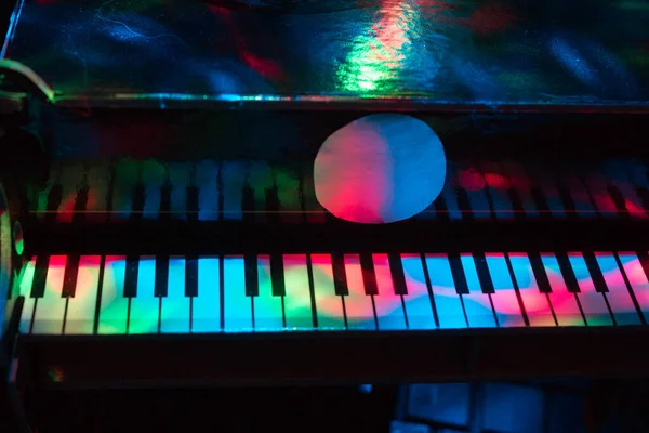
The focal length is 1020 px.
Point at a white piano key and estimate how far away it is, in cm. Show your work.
Location: (83, 298)
Opposite edges: (76, 333), (92, 256)
Span in pixels = √((92 - 76)² + (333 - 256)²) = 79 px
True span ≈ 6.0 cm
Distance = focal length · true span / span in pixels = 1020 · 6.0 / 79 = 77.5 cm
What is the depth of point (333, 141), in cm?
73.2
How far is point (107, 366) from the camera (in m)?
0.795
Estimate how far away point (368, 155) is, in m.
0.740
